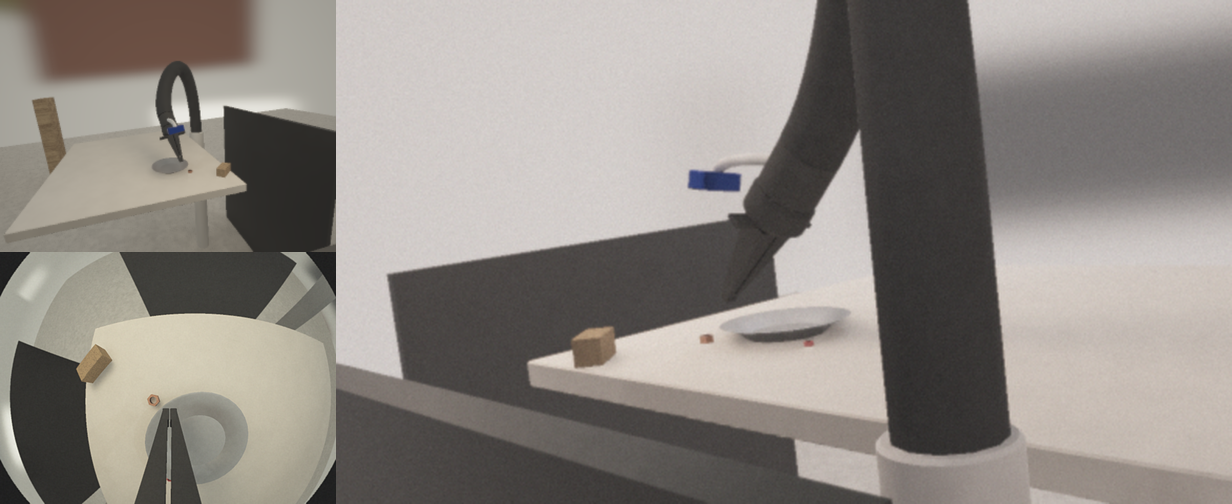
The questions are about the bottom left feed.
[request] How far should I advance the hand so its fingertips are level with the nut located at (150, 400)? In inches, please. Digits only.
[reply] 1.7
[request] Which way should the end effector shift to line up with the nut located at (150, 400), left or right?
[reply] left
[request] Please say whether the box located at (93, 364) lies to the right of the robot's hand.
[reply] no
